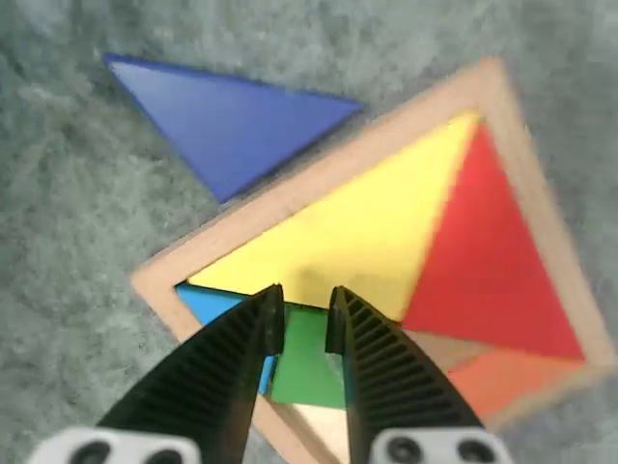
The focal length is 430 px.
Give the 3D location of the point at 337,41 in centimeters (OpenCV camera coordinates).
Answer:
(0.5, -5.2, 11.9)

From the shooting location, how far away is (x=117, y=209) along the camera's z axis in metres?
0.131

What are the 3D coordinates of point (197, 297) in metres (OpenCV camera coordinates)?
(-0.037, 0.020, 0.133)

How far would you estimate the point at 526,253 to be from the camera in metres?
0.134

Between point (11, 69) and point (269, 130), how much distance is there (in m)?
0.071

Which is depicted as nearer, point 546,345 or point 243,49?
point 243,49

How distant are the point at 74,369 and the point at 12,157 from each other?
7.3 centimetres

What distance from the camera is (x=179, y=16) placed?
0.374ft

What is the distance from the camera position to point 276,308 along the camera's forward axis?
11.4cm

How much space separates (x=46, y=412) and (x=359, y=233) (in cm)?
12.8

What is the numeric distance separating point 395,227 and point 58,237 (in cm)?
10.2

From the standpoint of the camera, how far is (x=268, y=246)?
12.9cm

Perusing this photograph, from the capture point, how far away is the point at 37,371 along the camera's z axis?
0.488 feet

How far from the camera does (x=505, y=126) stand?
12.1cm

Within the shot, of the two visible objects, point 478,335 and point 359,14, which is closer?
point 359,14

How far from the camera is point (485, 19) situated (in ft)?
0.393

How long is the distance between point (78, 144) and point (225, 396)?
85mm

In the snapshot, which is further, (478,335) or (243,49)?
(478,335)

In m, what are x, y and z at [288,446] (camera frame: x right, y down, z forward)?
(-0.011, 0.076, 0.155)

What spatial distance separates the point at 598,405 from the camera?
0.555 feet

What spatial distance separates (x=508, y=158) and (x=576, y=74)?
3.3 centimetres
